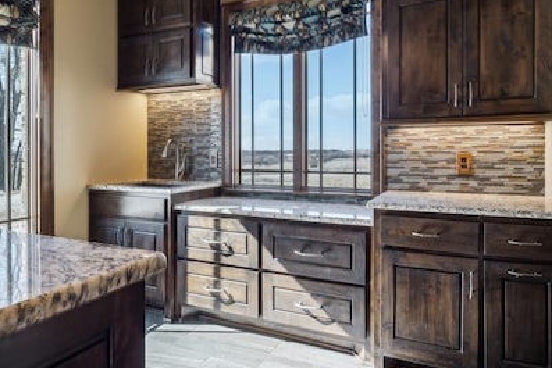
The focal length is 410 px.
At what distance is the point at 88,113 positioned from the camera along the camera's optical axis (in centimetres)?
334

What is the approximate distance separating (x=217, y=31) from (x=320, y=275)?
220cm

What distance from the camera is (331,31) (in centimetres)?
299

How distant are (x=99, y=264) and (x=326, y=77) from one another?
2656 millimetres

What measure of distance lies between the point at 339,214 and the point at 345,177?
637mm

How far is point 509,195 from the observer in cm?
257

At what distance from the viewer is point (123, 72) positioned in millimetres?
3536

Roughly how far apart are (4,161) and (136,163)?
45.0 inches

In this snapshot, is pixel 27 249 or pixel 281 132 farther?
pixel 281 132

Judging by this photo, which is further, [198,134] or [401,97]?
[198,134]

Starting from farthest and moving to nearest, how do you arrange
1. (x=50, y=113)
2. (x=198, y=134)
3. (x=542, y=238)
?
1. (x=198, y=134)
2. (x=50, y=113)
3. (x=542, y=238)

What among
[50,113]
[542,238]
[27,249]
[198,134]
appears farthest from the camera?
[198,134]

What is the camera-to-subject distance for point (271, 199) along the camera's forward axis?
11.0 feet

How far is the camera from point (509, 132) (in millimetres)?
2558

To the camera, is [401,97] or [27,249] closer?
[27,249]

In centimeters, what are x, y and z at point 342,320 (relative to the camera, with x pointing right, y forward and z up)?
(40, 250, -81)

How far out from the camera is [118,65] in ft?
11.7

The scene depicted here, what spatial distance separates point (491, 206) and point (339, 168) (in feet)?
4.06

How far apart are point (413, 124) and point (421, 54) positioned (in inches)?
16.7

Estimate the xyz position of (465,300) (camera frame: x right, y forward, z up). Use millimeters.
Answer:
(983, 2135, -600)

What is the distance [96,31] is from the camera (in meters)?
3.34

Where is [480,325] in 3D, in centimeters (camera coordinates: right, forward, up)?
(105, 211, -72)

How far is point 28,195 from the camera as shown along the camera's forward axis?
3.03 metres
